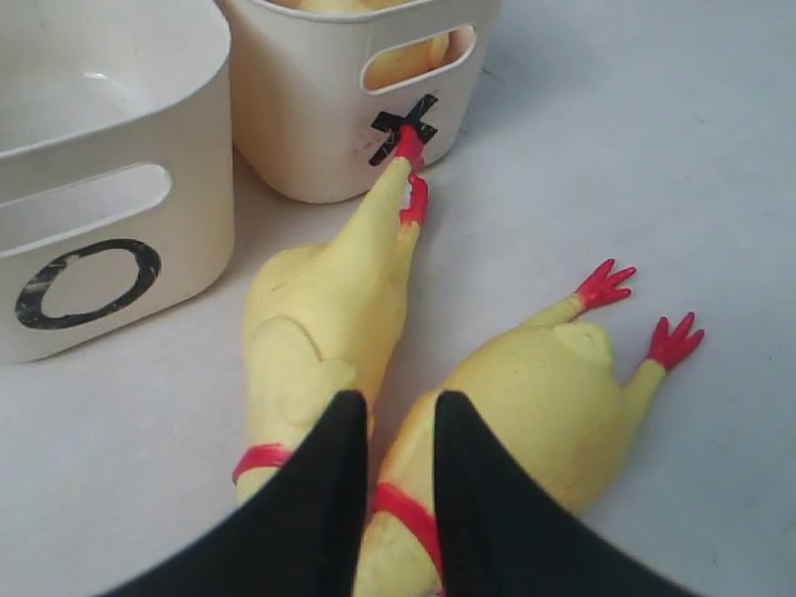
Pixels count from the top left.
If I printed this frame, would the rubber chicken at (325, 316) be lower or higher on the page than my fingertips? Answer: The rubber chicken at (325, 316) is higher in the frame.
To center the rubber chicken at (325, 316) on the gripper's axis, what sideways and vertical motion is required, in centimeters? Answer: Move 3.2 centimeters to the left and 3.6 centimeters down.
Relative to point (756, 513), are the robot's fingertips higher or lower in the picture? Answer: In the picture, the robot's fingertips appear higher than point (756, 513).
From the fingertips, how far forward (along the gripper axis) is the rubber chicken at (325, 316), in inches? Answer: Estimated 5.2 inches.
